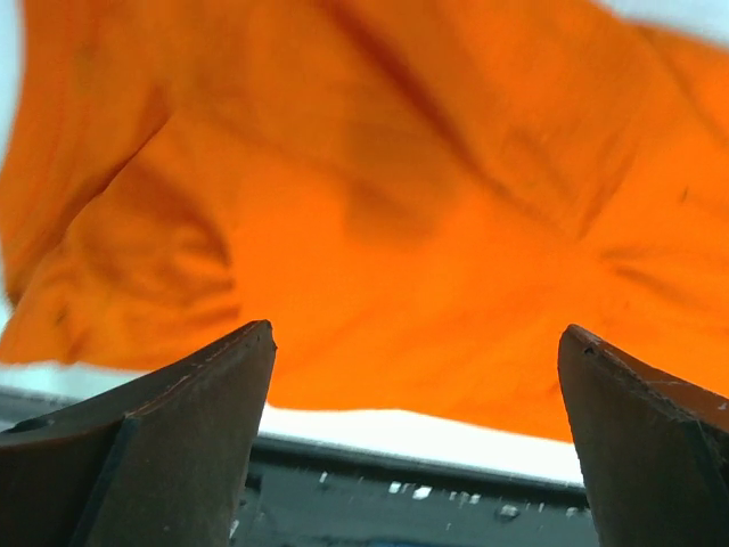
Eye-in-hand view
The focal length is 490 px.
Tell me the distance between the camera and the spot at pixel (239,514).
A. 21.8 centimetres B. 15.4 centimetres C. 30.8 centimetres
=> C
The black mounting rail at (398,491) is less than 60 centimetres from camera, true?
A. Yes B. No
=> A
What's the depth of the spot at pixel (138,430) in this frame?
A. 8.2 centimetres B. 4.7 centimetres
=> A
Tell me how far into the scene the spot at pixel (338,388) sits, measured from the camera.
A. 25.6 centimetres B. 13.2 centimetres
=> A
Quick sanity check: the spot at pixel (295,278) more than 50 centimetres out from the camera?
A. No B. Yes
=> A
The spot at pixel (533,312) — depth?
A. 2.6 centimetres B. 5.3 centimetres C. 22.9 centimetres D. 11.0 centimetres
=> C
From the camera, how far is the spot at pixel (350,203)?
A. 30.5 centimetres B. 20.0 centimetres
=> B
